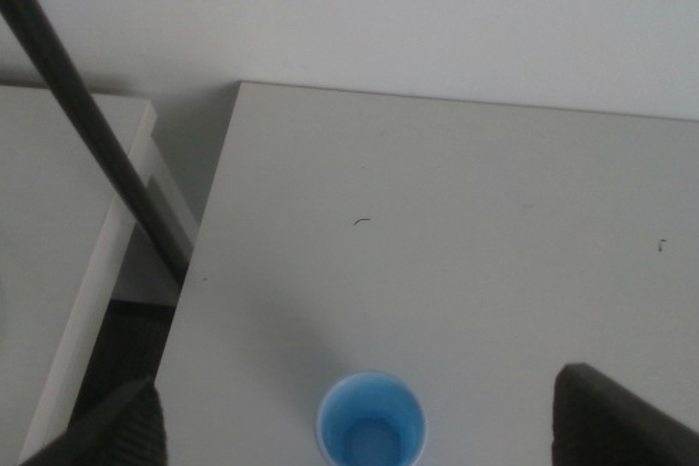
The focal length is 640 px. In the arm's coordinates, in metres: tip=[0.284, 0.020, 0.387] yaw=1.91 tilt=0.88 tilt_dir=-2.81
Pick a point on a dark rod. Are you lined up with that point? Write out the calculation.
Dark rod: at (91, 127)
Spot straight below the gripper: below the image
Offset right in the image ≈ -0.170 m
Offset up in the image ≈ 0.253 m
Image right, in the arm's axes = (cos(yaw), sin(yaw)) = (cos(1.91), sin(1.91)) = (-0.333, 0.943)
Image up, in the arm's axes = (-sin(yaw), cos(yaw)) = (-0.943, -0.333)
Move = offset right × image right + offset up × image up = -0.170 × (-0.333, 0.943) + 0.253 × (-0.943, -0.333) = (-0.182, -0.245) m
Target = tip + move = (0.284, 0.020) + (-0.182, -0.245) = (0.102, -0.225) m
Distance to move = √((-0.182)² + (-0.245)²) = 0.305 m
Lined up (within 0.02 m)? 0.305 ≥ 0.02, so no
